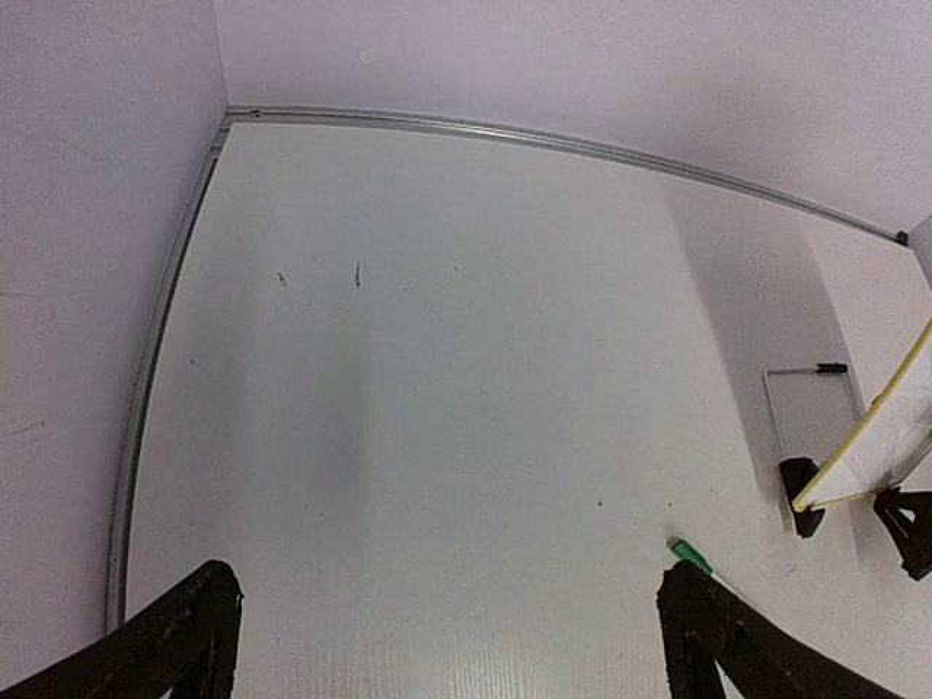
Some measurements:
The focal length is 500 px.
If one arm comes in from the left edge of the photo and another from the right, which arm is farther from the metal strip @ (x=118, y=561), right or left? right
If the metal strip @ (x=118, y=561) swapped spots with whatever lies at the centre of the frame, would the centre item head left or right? left
